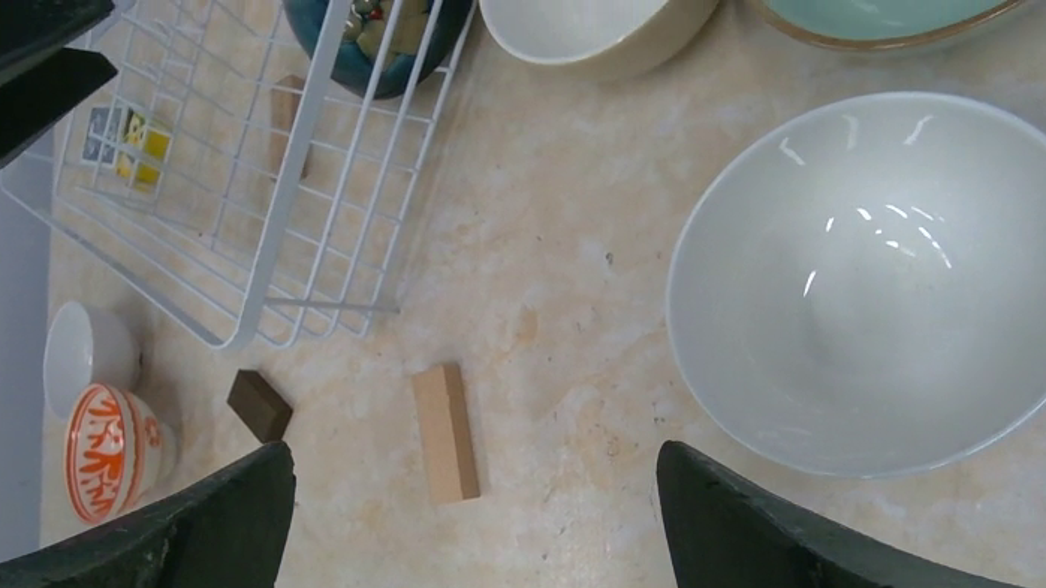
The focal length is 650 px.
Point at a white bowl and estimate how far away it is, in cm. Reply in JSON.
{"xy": [891, 268], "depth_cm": 24.6}
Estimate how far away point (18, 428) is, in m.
0.770
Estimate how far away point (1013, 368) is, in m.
0.195
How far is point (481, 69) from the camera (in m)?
0.381
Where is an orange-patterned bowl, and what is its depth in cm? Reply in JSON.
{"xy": [120, 445], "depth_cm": 55.0}
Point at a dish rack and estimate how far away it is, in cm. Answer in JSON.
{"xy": [270, 232], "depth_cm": 29.9}
